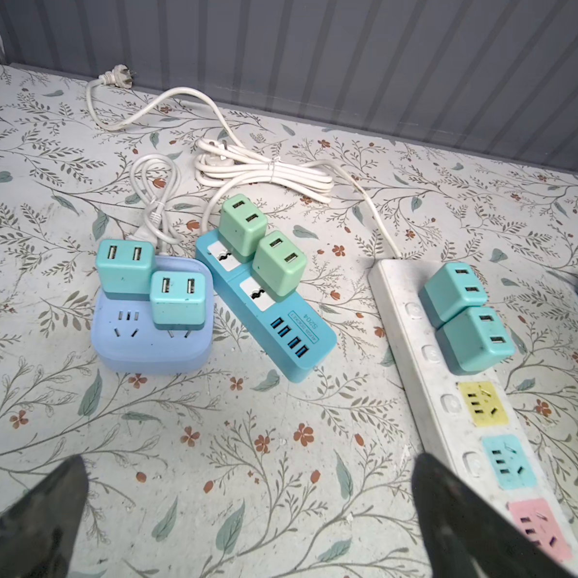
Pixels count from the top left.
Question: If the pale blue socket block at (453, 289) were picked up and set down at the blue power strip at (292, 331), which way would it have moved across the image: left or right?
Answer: left

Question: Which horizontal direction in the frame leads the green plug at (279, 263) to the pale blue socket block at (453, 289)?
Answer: right

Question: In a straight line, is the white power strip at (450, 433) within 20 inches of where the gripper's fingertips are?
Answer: yes

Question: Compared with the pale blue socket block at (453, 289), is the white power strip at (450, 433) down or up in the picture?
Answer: down

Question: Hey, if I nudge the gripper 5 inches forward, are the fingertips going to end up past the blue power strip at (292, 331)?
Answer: no

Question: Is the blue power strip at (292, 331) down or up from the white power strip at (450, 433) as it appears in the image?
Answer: up

